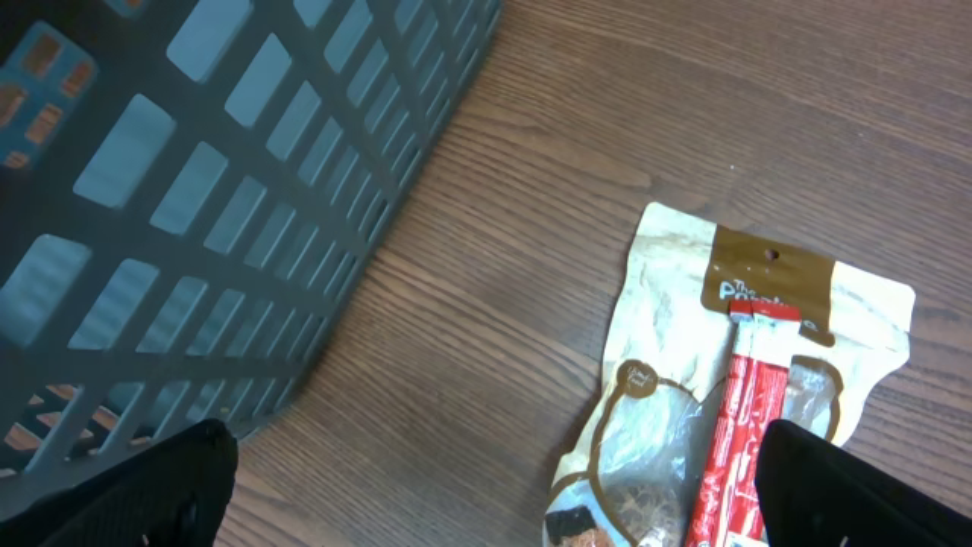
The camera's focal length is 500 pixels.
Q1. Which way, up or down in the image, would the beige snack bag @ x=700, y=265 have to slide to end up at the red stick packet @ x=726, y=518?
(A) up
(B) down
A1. (B) down

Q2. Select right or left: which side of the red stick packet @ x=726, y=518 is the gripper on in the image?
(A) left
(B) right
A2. (A) left

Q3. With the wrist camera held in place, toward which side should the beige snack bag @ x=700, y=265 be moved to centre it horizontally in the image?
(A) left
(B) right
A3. (A) left

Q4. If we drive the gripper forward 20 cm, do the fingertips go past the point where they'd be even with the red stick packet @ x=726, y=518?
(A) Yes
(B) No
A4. (A) Yes

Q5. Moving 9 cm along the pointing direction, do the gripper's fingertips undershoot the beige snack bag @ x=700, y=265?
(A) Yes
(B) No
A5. (A) Yes

